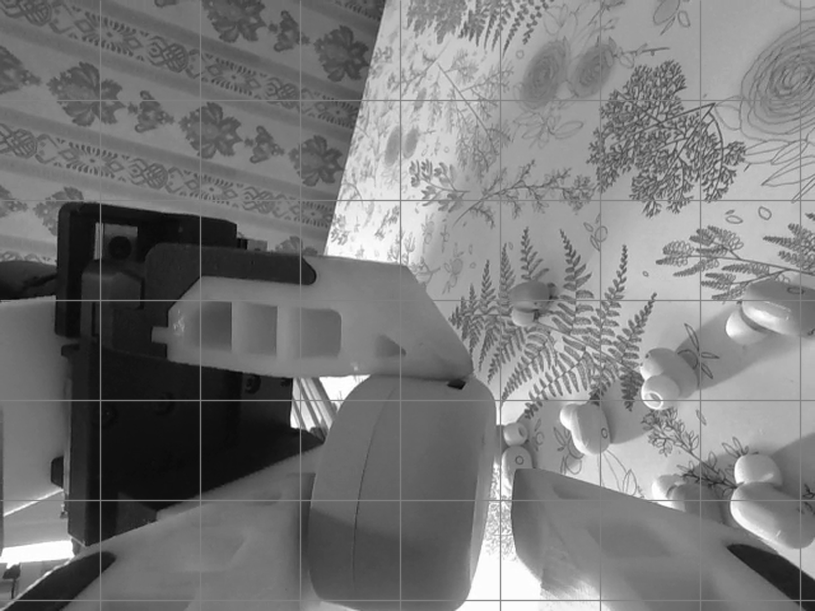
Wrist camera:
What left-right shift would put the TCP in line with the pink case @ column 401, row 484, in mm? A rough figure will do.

3 millimeters left

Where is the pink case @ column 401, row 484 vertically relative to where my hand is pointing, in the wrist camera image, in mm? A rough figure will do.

13 millimeters up

